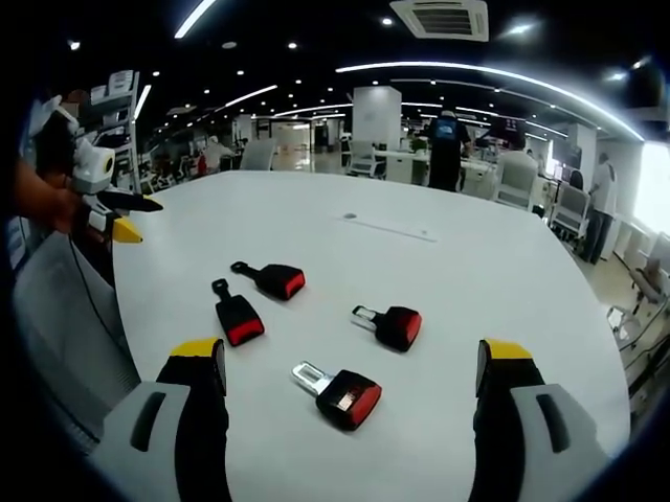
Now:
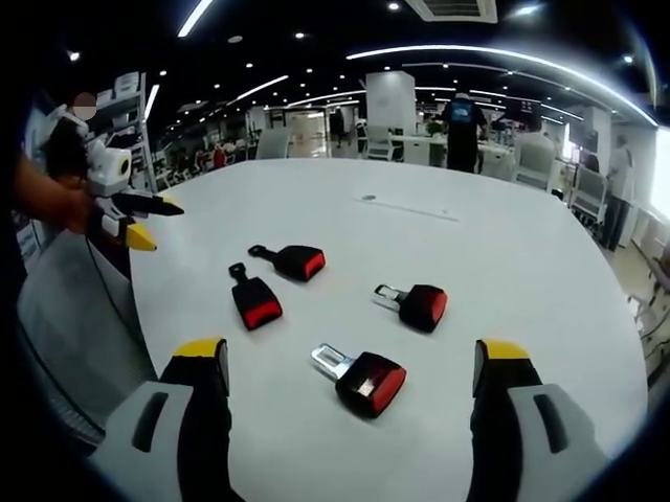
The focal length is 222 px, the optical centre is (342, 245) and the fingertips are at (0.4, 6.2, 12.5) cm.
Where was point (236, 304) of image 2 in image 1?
[219, 321]
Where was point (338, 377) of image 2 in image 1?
[318, 392]
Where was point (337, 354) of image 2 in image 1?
[317, 371]
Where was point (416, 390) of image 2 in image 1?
[391, 406]
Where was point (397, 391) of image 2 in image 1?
[373, 406]
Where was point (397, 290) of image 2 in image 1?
[374, 311]
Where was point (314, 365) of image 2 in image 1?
[295, 381]
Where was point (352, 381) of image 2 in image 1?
[332, 396]
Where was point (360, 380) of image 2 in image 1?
[339, 395]
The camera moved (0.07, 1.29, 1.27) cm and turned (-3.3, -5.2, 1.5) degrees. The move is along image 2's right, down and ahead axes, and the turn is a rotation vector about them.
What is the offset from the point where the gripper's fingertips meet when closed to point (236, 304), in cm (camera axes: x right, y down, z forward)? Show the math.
Match in image 1: (219, 321)
Lens distortion: too large to triangulate
Depth by eye ≈ 25.6 cm
Right of the camera ≈ -13.8 cm
Down from the camera ≈ 7.7 cm
From the fingertips = (right, down, depth) - fingertips = (-13.8, 7.7, 25.6) - (0.4, 6.2, 12.5) = (-14.2, 1.5, 13.1) cm
Between the fingers? no
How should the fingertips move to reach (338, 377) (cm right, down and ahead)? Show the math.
Match in image 1: (318, 392)
Lens distortion: too large to triangulate
Depth by eye ≈ 18.0 cm
Right of the camera ≈ -0.4 cm
Down from the camera ≈ 12.2 cm
From the fingertips = (right, down, depth) - fingertips = (-0.4, 12.2, 18.0) - (0.4, 6.2, 12.5) = (-0.8, 6.0, 5.5) cm
Between the fingers? no
